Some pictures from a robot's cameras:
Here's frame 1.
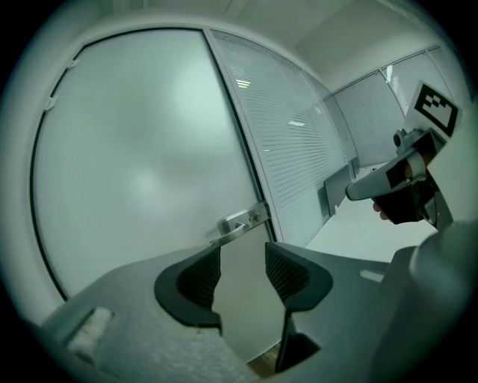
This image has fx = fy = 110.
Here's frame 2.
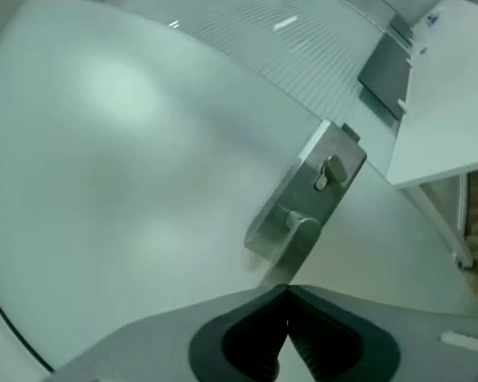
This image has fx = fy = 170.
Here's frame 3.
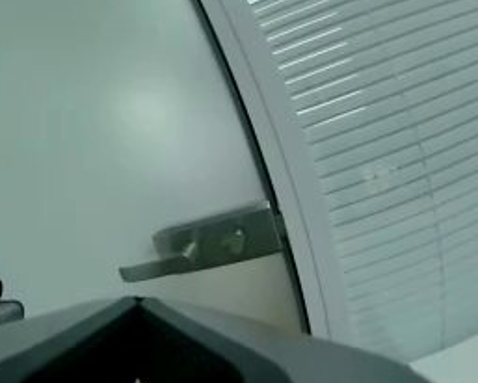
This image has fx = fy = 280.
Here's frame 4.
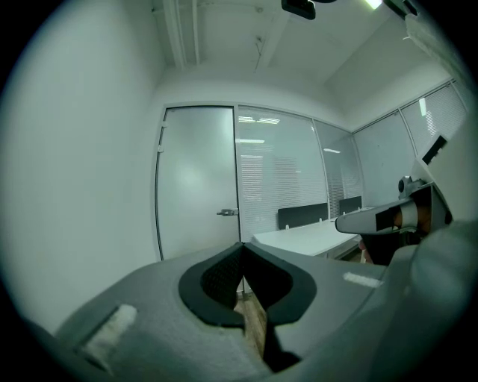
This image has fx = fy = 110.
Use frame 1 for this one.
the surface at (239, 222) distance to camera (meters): 0.326
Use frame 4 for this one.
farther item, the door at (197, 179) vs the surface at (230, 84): surface at (230, 84)
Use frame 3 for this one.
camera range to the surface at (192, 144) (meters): 0.372
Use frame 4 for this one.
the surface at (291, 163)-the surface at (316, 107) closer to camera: surface at (291, 163)
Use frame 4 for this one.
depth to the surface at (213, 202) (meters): 1.079
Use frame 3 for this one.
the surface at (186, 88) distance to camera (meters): 0.358
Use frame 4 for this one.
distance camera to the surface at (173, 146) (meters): 1.057
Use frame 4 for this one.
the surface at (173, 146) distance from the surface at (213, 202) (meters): 0.735
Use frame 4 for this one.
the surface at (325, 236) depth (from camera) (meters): 0.768
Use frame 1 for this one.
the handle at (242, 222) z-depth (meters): 0.340
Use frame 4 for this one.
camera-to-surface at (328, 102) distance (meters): 1.675
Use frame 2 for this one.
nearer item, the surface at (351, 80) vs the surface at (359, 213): surface at (359, 213)
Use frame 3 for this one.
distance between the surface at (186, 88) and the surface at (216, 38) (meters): 0.077
